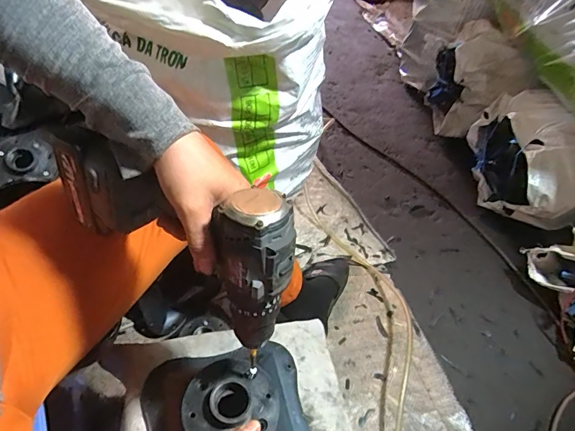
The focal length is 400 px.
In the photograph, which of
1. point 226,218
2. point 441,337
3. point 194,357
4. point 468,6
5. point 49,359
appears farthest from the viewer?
point 468,6

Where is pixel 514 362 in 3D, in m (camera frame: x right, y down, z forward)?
(0.464, 0.299, 0.826)

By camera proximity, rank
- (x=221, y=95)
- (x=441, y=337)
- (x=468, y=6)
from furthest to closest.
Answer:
(x=468, y=6) → (x=441, y=337) → (x=221, y=95)

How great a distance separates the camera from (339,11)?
7.506 ft

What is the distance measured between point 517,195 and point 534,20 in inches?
18.69

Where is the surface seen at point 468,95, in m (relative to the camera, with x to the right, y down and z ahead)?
(0.590, -0.393, 1.310)

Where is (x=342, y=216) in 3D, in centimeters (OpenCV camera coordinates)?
(14.8, 0.2, 108.9)

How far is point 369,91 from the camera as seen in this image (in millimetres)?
1578

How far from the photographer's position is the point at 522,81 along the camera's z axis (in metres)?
1.111

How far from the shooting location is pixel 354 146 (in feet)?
4.399

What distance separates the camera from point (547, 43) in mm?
1027

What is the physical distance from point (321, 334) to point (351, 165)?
809 mm

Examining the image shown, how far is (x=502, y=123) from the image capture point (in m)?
1.108

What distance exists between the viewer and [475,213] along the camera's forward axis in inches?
44.72

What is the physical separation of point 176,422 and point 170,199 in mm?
277

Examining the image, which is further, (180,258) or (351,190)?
(351,190)

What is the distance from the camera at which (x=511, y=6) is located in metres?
1.155

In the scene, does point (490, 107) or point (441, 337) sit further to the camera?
point (490, 107)

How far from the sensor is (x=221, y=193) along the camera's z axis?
0.325 meters

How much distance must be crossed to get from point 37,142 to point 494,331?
96.9 centimetres

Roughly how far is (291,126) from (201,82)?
0.216 m

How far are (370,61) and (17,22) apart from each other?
67.08 inches

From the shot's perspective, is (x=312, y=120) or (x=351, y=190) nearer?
(x=312, y=120)
